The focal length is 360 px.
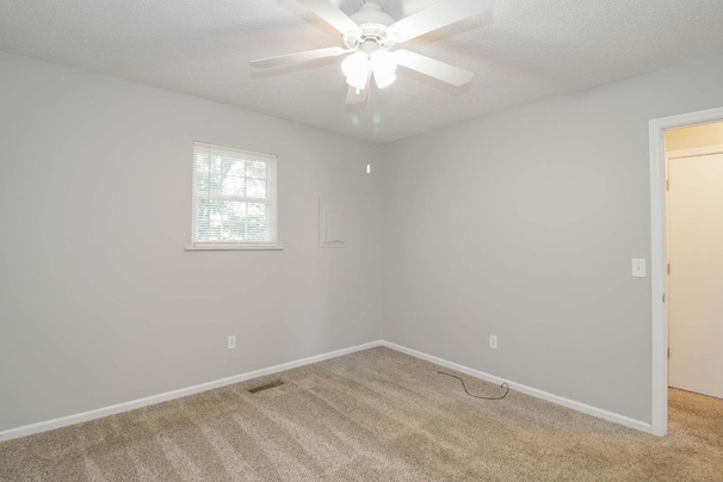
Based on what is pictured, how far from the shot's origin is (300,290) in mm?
3775

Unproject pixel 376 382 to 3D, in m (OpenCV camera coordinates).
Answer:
(0.14, 1.30, 3.32)

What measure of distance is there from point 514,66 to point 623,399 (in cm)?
251

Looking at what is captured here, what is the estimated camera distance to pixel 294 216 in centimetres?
373

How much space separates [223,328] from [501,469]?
2.42 m

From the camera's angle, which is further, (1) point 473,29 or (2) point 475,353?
(2) point 475,353

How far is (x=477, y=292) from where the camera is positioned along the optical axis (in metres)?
3.53

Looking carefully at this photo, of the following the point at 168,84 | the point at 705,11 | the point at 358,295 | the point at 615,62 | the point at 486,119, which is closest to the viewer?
the point at 705,11

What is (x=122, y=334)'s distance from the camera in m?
2.74

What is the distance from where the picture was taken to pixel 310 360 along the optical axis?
12.5ft

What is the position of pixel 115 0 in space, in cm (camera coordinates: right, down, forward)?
(-125, -123, 180)

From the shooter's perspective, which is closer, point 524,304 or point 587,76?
point 587,76

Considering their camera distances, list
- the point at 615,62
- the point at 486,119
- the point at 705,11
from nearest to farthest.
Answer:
the point at 705,11, the point at 615,62, the point at 486,119

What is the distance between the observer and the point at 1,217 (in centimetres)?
233

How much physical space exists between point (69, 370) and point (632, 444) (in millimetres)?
3850

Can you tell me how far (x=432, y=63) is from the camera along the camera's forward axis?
5.94ft

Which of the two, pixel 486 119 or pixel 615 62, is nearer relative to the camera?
pixel 615 62

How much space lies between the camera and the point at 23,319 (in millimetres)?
2399

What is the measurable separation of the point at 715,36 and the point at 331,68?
232cm

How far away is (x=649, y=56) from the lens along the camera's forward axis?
2291 mm

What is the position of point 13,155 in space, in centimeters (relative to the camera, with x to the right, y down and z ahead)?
(-230, -57, 236)

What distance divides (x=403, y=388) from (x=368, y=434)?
83 cm

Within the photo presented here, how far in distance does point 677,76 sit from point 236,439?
3821mm
